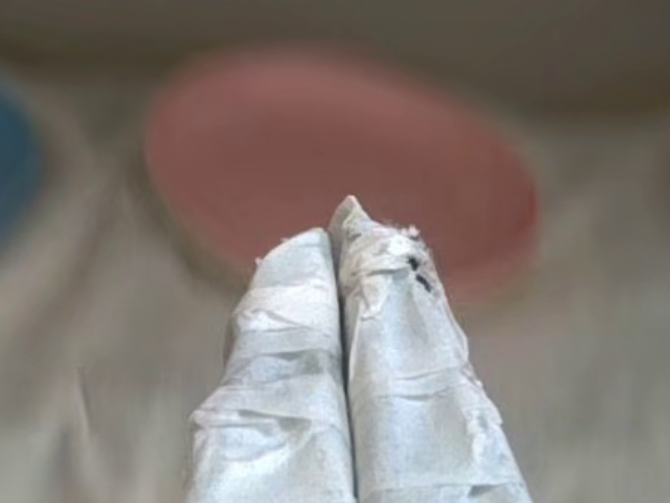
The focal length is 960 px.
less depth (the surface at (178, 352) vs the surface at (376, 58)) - The surface at (178, 352)
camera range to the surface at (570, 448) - 40.9 cm
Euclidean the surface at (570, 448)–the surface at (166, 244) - 19.4 cm
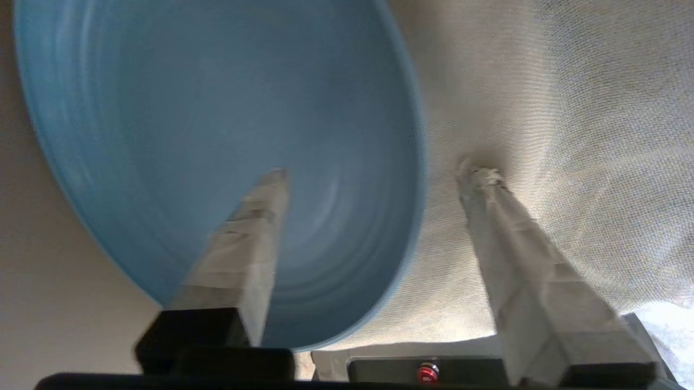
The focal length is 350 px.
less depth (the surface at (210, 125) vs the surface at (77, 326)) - The surface at (210, 125)
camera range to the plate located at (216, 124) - 15.9 cm
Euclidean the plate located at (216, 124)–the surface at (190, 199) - 5.1 cm
